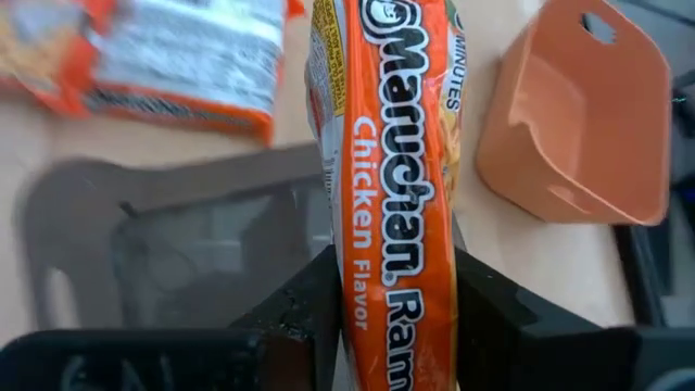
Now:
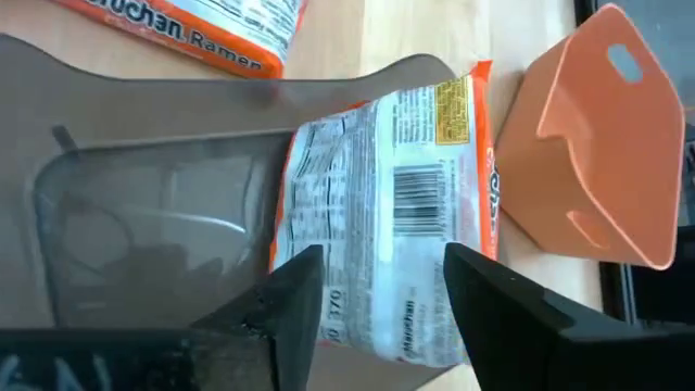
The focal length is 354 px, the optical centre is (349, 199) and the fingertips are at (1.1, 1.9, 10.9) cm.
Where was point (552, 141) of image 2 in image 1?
[518, 128]
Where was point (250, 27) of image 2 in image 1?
[239, 95]
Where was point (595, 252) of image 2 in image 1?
[586, 217]
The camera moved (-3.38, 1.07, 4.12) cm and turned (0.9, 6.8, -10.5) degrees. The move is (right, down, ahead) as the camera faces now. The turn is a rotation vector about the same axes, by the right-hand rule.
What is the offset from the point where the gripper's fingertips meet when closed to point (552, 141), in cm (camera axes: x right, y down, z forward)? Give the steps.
In image 1: (518, 128)
Lens distortion: small
With the camera's turn undone = (518, 128) rotated by (-0.9, -6.8, 10.5) degrees = (478, 164)
Parallax in x = 478 − 552 = -74 px
Pixels from centre = 478 − 349 = 129 px
Depth = (focal length × move right − pixels from centre × move ahead) ÷ parallax = (354 × (-3.38) − 129 × 4.12) ÷ (-74) = (-1196.52 − 531.48) ÷ (-74) = -1728 ÷ (-74) = 23.4 cm
Right of the camera = (x − centre x) × depth ÷ focal length = (552 − 349) × 23.4 ÷ 354 = 13.4 cm
Down from the camera = (y − centre y) × depth ÷ focal length = (141 − 199) × 23.4 ÷ 354 = -3.8 cm
From the fingertips = (right, down, depth) − fingertips = (13.4, -3.8, 23.4) − (1.1, 1.9, 10.9) = (12.3, -5.7, 12.5) cm
Between the fingers? no
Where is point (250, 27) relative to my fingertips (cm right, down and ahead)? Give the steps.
In image 1: (239, 95)
Lens distortion: small
With the camera's turn undone = (239, 95) rotated by (-0.9, -6.8, 10.5) degrees = (213, 74)
Parallax in y = 74 − 27 = 47 px
Pixels from centre = 74 − 199 = -125 px
Depth = (focal length × move down − pixels from centre × move ahead) ÷ parallax = (354 × 1.07 − (-125) × 4.12) ÷ 47 = (378.78 − (-515)) ÷ 47 = 893.78 ÷ 47 = 19.0 cm
Right of the camera = (x − centre x) × depth ÷ focal length = (250 − 349) × 19.0 ÷ 354 = -5.3 cm
Down from the camera = (y − centre y) × depth ÷ focal length = (27 − 199) × 19.0 ÷ 354 = -9.2 cm
From the fingertips = (right, down, depth) − fingertips = (-5.3, -9.2, 19.0) − (1.1, 1.9, 10.9) = (-6.4, -11.1, 8.1) cm
Between the fingers? no
